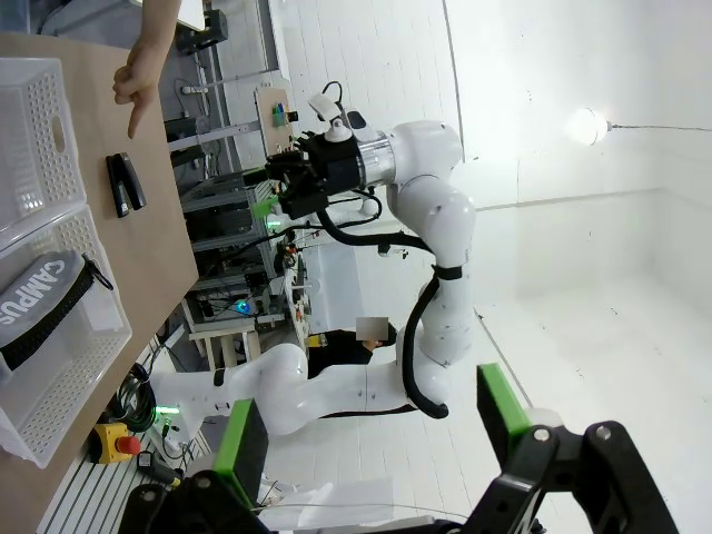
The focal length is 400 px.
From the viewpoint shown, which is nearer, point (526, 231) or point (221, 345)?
point (221, 345)

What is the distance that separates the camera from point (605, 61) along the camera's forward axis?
3458 millimetres

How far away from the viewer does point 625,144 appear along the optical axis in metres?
3.888

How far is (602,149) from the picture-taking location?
3.923 m

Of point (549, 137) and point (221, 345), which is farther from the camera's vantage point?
point (549, 137)

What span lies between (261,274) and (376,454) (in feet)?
5.849

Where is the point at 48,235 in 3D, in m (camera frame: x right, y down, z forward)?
(-0.442, -0.054, 0.455)

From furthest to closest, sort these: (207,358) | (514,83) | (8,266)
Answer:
1. (514,83)
2. (207,358)
3. (8,266)

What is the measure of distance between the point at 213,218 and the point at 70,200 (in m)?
2.247

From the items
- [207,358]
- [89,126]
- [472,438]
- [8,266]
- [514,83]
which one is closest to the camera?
[8,266]

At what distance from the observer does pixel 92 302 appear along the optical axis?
1.715 feet

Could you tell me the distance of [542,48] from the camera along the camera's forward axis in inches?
135.04

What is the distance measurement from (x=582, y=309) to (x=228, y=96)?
14.948 ft

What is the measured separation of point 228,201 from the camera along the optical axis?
2.379 metres

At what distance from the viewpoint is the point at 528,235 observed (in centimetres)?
437.8

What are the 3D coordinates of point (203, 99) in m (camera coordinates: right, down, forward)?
(-1.492, -1.671, 3.450)

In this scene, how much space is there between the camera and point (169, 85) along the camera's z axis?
2.763 metres

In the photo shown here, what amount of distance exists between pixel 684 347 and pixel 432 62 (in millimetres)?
3966

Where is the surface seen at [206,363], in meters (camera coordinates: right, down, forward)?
(-1.164, 0.689, 2.902)

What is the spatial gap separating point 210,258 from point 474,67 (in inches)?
119.36

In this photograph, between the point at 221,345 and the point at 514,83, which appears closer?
the point at 221,345

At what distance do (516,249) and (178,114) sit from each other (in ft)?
12.470

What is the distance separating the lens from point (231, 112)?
11.771ft
